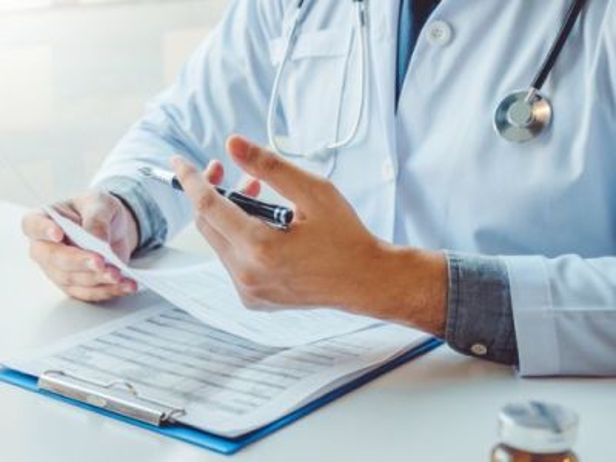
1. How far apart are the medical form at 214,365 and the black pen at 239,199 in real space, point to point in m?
0.13 m
